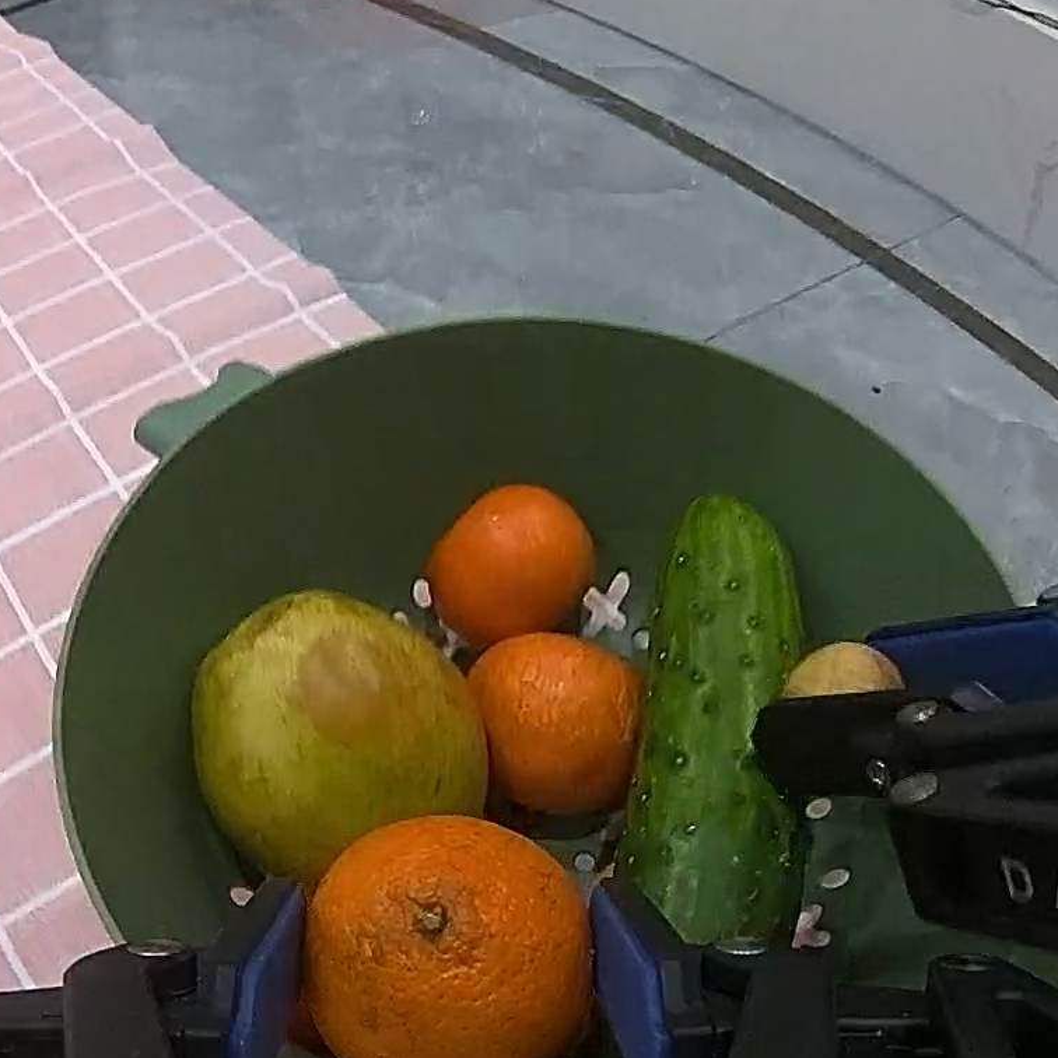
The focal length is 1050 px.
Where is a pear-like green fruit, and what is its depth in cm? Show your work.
Pixel: (336, 731)
Edge pixels: (199, 786), (461, 672)
Span in pixels = √((461 - 199)² + (786 - 672)²) = 286 px
Real span ≈ 6.0 cm
Depth = focal length × real span / span in pixels = 1050 × 6.0 / 286 = 22.0 cm
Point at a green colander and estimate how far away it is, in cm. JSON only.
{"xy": [315, 451], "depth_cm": 24.2}
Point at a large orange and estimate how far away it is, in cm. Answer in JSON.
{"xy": [448, 955], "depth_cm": 13.6}
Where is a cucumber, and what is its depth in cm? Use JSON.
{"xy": [714, 717], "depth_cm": 20.6}
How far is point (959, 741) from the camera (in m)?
0.136
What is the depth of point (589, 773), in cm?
23.1
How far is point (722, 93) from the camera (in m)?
1.374
